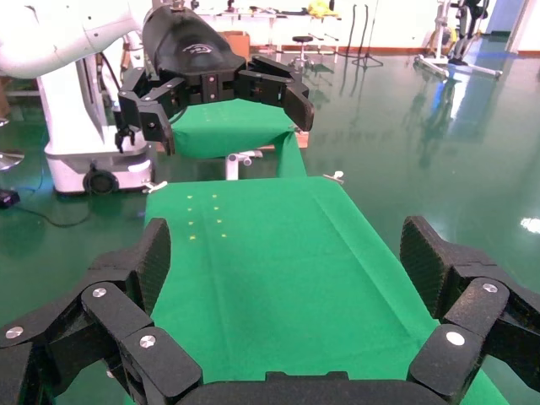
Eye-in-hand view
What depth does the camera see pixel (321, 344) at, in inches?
Around 24.3 in

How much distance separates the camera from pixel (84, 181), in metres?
Around 1.782 m

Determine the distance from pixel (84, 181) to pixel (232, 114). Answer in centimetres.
Around 86.0 cm

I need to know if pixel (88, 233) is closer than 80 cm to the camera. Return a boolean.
False

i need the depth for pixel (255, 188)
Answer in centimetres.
Around 103.4 cm

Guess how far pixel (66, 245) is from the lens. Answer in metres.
Around 1.586 m

